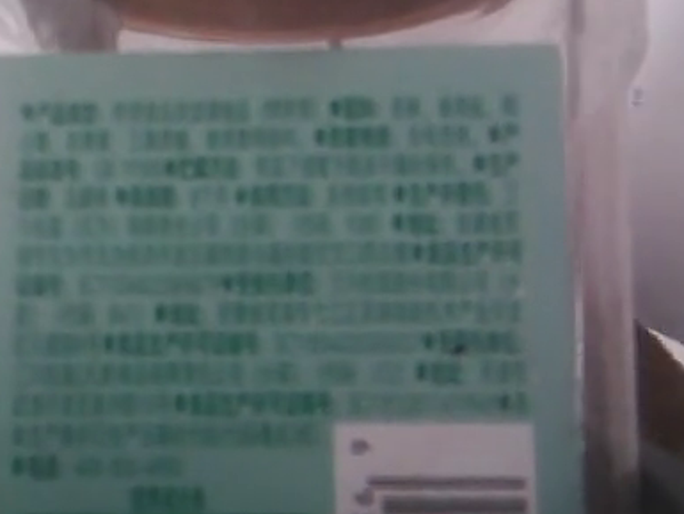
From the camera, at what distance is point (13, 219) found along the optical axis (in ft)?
0.23

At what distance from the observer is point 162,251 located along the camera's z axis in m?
0.07

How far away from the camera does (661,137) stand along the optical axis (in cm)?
55.6

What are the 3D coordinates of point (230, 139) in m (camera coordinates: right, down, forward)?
(-0.009, -0.010, 0.072)

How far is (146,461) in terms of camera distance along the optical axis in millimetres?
66

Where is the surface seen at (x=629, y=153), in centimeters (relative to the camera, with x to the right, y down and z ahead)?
(17.9, -6.5, 57.4)

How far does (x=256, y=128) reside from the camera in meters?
0.07

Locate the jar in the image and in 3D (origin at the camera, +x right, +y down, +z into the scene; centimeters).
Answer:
(272, 214), at (-0.6, -0.3, 7.1)

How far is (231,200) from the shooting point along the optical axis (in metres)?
0.07

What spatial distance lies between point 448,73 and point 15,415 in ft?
0.15

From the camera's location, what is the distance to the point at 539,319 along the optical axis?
7.3 cm

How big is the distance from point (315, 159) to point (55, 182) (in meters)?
0.02

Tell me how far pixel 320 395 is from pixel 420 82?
0.03 meters

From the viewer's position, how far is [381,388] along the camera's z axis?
0.07 meters
